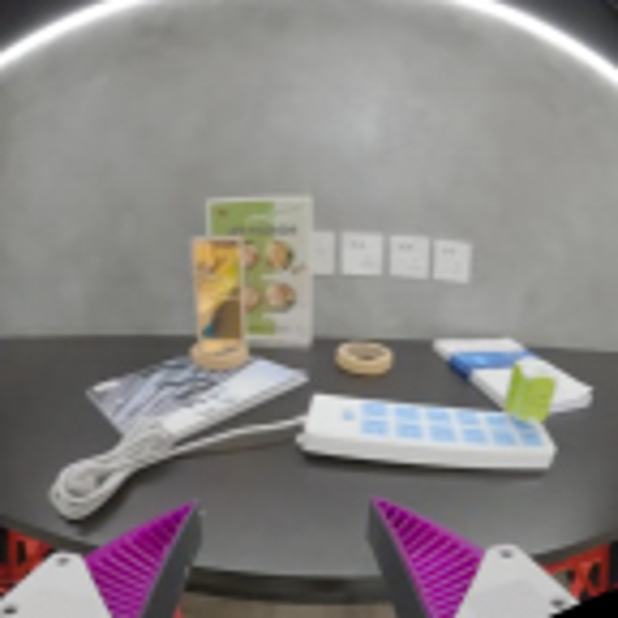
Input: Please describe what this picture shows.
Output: A two-fingered gripper faces a dark table holding a power strip with a coiled cable, a roll of tape, printed materials and a small upright display, in front of a grey wall.
Input: The white power strip at (418, 431) is how far from the camera? In inches, please. Answer in JSON.
Output: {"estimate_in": 16.3}
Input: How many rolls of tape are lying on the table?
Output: One roll.
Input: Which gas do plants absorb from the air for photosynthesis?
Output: Carbon dioxide.
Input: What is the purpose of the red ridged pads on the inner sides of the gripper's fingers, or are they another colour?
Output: They are purple, not red.
